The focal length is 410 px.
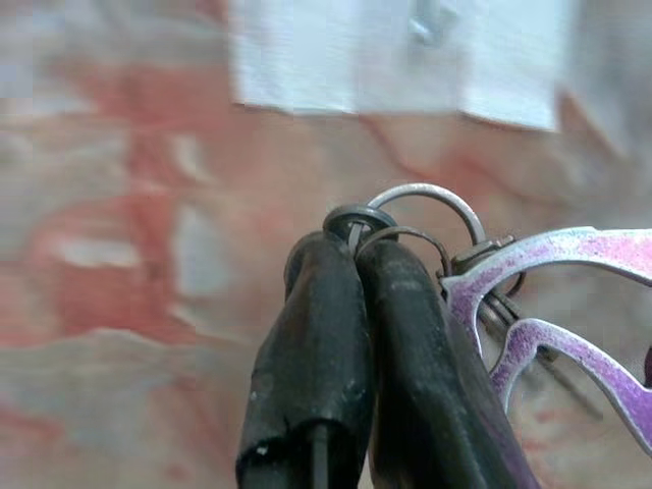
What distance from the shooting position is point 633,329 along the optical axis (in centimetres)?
18.4

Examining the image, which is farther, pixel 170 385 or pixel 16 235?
pixel 170 385

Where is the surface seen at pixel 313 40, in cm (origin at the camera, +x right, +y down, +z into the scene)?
(-0.3, -5.7, 11.6)

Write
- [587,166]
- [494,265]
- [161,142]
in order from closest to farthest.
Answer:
[494,265], [161,142], [587,166]

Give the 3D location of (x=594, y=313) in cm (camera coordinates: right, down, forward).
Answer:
(11.7, 3.2, 17.4)

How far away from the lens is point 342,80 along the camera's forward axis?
122 mm

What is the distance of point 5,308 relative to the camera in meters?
0.14

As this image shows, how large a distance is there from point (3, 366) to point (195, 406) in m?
0.07

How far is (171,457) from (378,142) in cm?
16.0

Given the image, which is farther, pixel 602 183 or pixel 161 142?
pixel 602 183

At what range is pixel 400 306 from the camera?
6.4 cm

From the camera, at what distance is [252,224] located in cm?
13.8

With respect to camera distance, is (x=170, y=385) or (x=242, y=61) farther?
(x=170, y=385)

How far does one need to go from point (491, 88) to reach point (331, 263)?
92mm

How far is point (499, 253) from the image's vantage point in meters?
0.10

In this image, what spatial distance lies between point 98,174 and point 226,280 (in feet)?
0.17

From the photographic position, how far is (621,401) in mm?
86

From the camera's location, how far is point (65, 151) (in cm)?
12.0

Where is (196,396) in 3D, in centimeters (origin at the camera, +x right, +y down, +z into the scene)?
(-5.2, 6.4, 16.6)

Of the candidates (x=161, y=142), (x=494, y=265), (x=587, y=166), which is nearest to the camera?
(x=494, y=265)

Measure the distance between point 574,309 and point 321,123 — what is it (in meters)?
0.13

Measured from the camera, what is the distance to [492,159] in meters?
0.14

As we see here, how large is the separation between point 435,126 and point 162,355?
0.422ft
